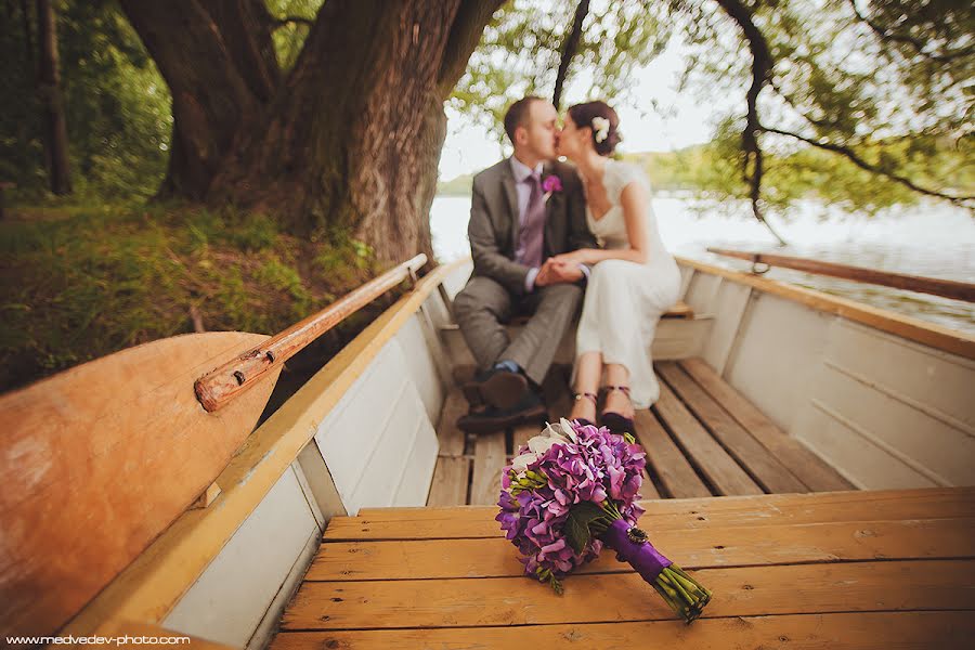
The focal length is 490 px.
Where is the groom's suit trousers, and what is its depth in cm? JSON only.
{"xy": [501, 309], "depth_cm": 178.1}
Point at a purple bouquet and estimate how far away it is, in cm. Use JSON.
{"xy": [585, 510], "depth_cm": 82.5}
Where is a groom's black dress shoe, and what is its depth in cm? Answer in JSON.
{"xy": [505, 416], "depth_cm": 151.1}
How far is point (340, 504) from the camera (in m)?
0.96
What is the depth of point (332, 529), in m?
0.94
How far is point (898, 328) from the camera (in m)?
1.21
